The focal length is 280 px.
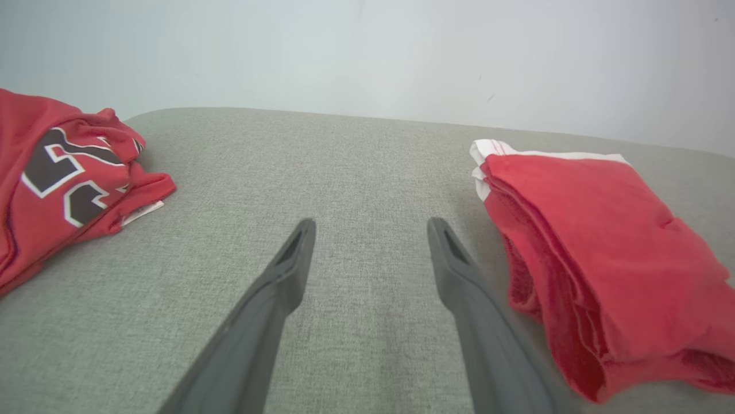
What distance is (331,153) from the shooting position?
28.8 cm

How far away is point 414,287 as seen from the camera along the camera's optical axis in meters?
0.176

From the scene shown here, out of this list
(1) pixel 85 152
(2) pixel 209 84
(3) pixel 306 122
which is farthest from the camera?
(2) pixel 209 84

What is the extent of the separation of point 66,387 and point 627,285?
0.917ft

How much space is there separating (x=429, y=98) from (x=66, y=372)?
0.594 m

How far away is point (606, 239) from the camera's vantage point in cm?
14.6

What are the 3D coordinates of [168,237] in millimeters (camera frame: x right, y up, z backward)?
(-140, -13, -192)

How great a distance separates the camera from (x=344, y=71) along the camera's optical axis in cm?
51.6

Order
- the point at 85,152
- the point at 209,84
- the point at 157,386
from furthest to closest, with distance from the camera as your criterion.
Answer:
the point at 209,84, the point at 85,152, the point at 157,386

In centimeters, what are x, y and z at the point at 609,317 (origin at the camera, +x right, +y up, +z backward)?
(10.4, -4.2, -11.4)

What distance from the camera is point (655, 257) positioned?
14.9cm

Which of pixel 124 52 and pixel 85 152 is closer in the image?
pixel 85 152

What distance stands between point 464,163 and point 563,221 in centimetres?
16.1

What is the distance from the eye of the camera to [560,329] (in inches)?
5.34

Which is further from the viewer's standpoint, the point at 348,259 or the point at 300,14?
the point at 300,14

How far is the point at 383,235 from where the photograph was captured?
204 mm

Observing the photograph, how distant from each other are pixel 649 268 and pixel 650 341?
40 mm

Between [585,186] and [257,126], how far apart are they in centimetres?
33.4

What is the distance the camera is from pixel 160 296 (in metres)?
0.160

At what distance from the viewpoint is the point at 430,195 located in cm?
24.1

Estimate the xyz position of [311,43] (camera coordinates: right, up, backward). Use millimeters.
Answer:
(-99, 315, -488)

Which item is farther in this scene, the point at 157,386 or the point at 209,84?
the point at 209,84

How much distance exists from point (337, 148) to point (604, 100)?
1.972 feet
